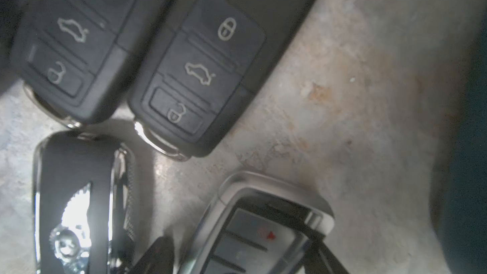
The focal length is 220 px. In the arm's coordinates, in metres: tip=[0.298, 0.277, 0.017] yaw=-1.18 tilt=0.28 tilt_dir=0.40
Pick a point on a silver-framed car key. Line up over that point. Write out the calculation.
Silver-framed car key: pixel (248, 231)
Going straight down, the gripper lands at: (239, 241)
Offset right in the image ≈ 0.003 m
Offset up in the image ≈ 0.012 m
Image right, in the arm's axes = (cos(yaw), sin(yaw)) = (cos(-1.18), sin(-1.18)) = (0.381, -0.925)
Image up, in the arm's axes = (-sin(yaw), cos(yaw)) = (0.925, 0.381)
Move = offset right × image right + offset up × image up = 0.003 × (0.381, -0.925) + 0.012 × (0.925, 0.381) = (0.012, 0.002) m
Target = tip + move = (0.298, 0.277) + (0.012, 0.002) = (0.310, 0.279) m
Distance to move = √(0.012² + 0.002²) = 0.012 m
Already lined up (within 0.02 m)? 0.012 < 0.02, so yes
